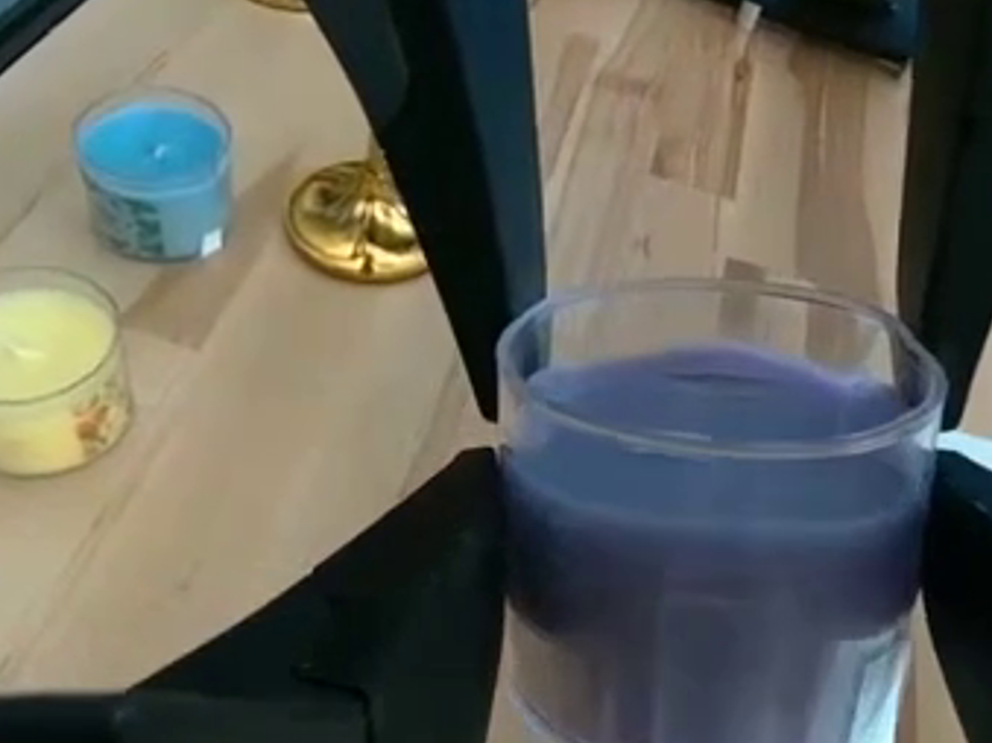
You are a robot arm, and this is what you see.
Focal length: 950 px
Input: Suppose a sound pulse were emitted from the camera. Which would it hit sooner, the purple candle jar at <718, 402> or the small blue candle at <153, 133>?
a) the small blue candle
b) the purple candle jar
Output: b
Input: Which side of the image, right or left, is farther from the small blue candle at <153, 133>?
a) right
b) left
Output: a
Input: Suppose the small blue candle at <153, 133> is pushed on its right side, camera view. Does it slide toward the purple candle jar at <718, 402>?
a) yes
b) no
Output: b
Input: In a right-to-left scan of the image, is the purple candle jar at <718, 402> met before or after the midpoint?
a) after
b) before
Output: b
